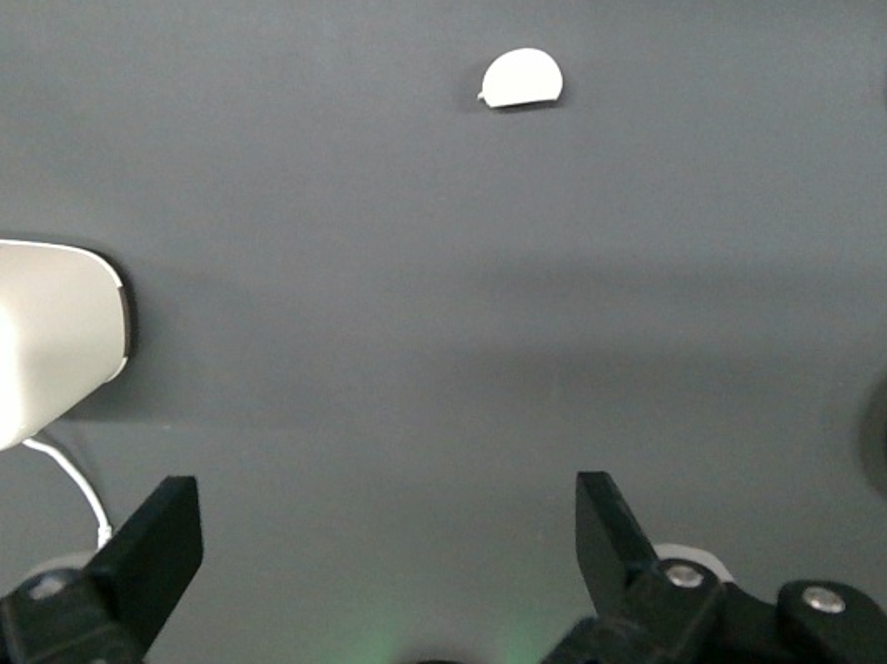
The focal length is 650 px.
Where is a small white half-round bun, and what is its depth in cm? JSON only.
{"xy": [523, 77], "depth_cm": 52.3}
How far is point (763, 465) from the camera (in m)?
0.615
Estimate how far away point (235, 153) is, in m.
0.572
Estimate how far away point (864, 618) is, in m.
0.094
